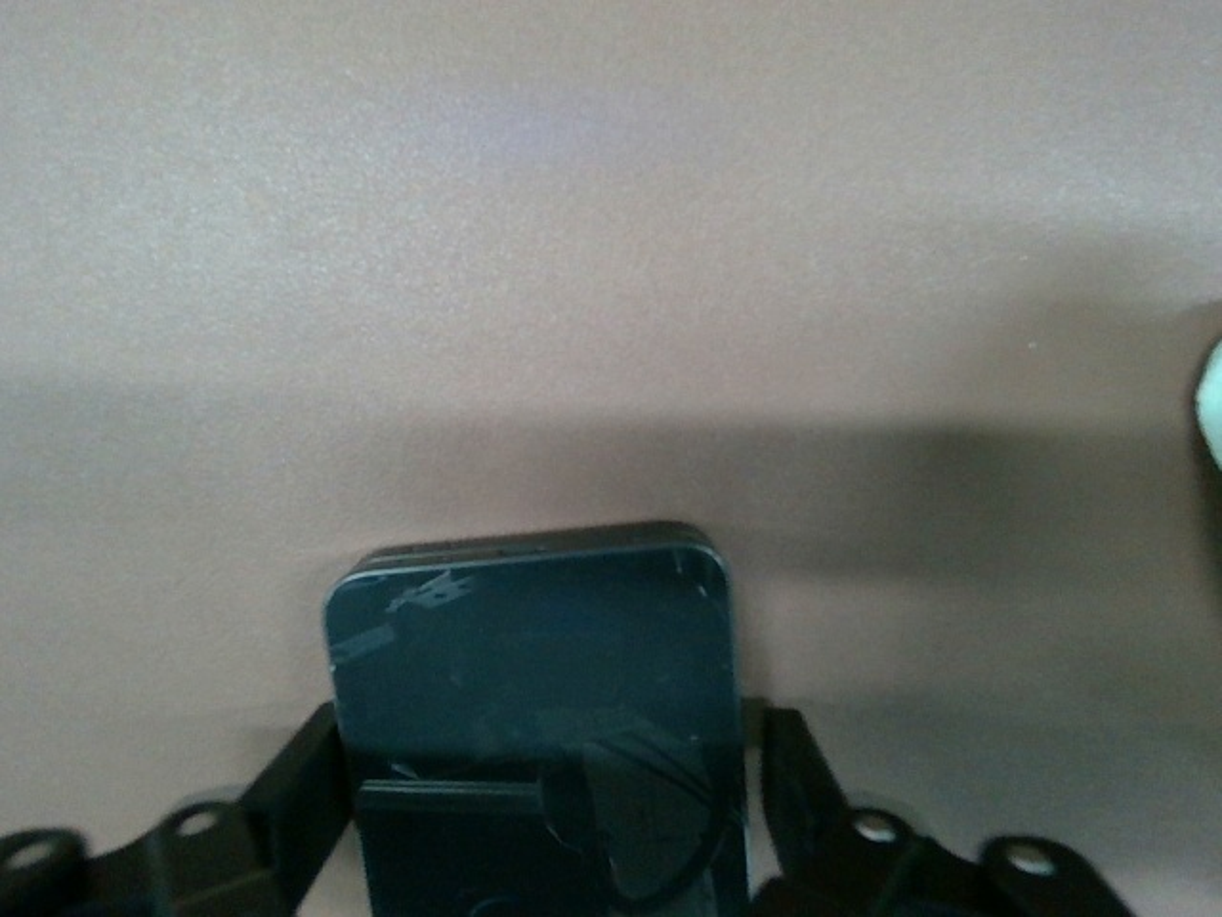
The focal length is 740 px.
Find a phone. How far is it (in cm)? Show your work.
Location: (537, 686)
Endpoints: (348, 752), (740, 715)
Apparent size = √((740 − 348)² + (752 − 715)²) = 394 px
Physical size ≈ 7.2 cm
Distance = focal length × physical size / apparent size = 740 × 7.2 / 394 = 13.5 cm
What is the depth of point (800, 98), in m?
0.131
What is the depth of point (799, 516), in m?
0.142
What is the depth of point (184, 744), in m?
0.143
